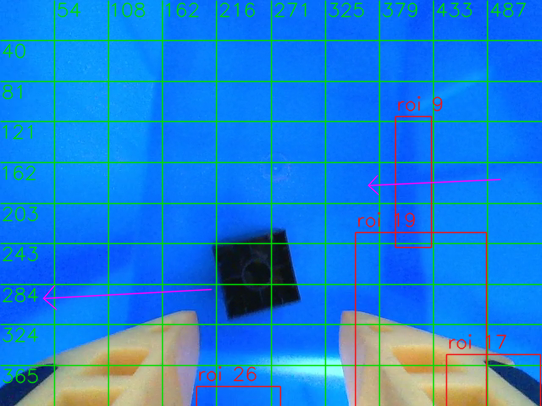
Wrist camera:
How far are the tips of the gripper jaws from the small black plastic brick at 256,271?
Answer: 5.2 cm.
